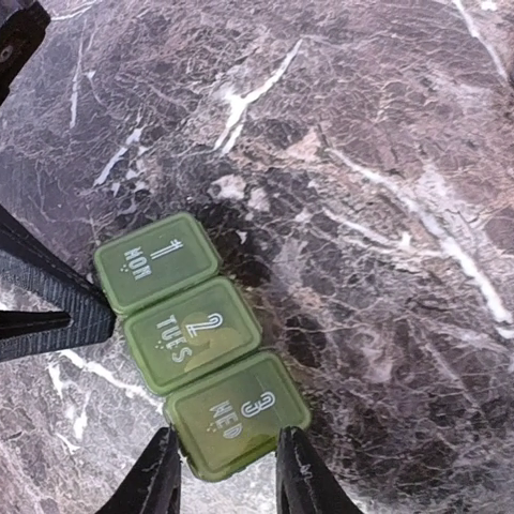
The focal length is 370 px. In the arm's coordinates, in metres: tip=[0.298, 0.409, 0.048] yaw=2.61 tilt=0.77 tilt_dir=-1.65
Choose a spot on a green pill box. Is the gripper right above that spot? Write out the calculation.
Green pill box: at (228, 418)
Where the gripper would land: (230, 444)
Offset right in the image ≈ -0.002 m
Offset up in the image ≈ 0.007 m
Image right, in the arm's axes = (cos(yaw), sin(yaw)) = (cos(2.61), sin(2.61)) = (-0.862, 0.507)
Image up, in the arm's axes = (-sin(yaw), cos(yaw)) = (-0.507, -0.862)
Move = offset right × image right + offset up × image up = -0.002 × (-0.862, 0.507) + 0.007 × (-0.507, -0.862) = (-0.002, -0.007) m
Goal = tip + move = (0.298, 0.409) + (-0.002, -0.007) = (0.296, 0.402) m
Distance to move = √((-0.002)² + (-0.007)²) = 0.007 m
Lined up (within 0.02 m)? 0.007 < 0.02, so yes
